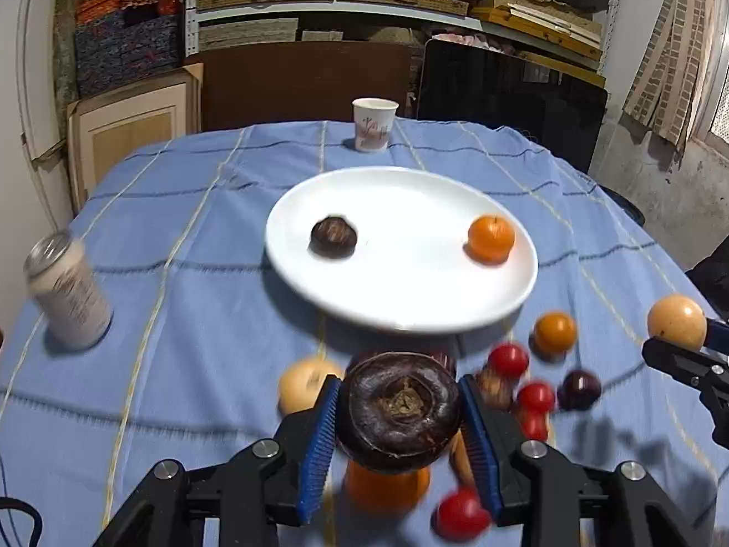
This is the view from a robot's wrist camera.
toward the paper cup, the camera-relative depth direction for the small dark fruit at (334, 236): farther
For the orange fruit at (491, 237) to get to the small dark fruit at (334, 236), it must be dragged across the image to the left.
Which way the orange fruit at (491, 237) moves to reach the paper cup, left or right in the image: left.
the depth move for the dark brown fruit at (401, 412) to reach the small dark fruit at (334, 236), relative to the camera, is farther
